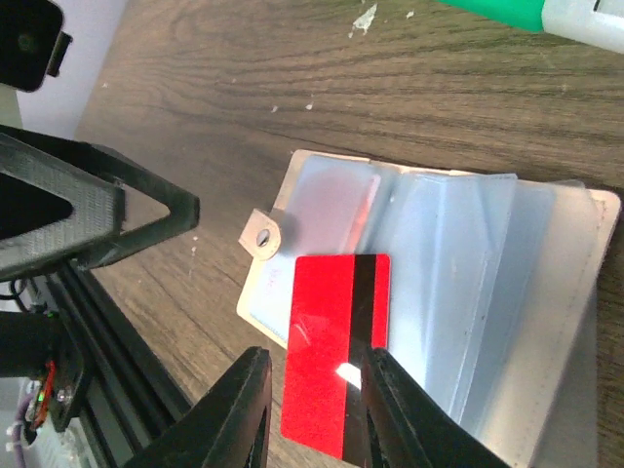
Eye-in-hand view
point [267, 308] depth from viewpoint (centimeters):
21
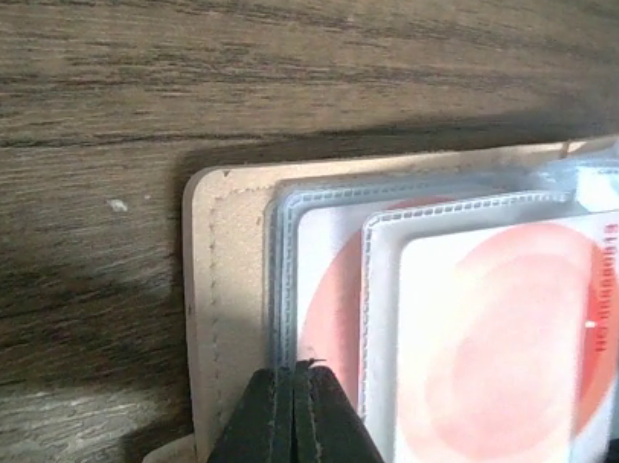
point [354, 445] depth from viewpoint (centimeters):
7
